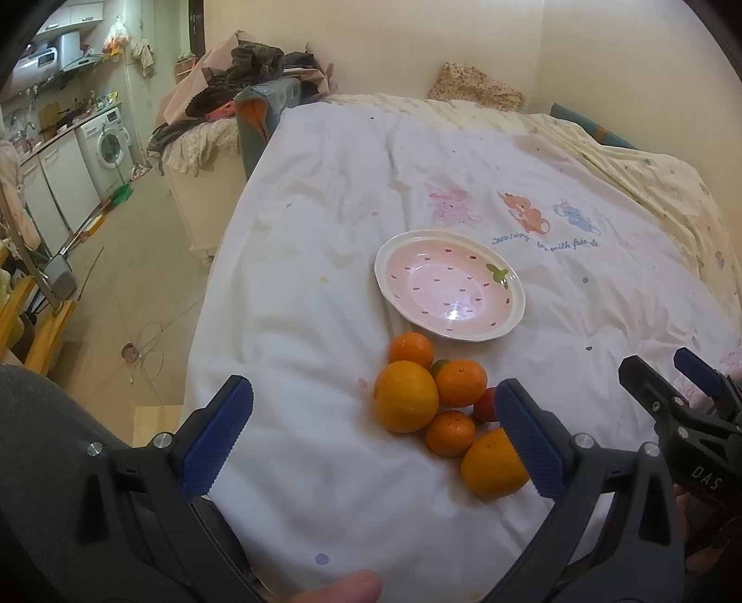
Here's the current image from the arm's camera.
Out of the large orange mandarin at x=406, y=394 and the pink plate at x=441, y=279, closest to the camera is the large orange mandarin.
In reality, the large orange mandarin at x=406, y=394 is two inches wide.
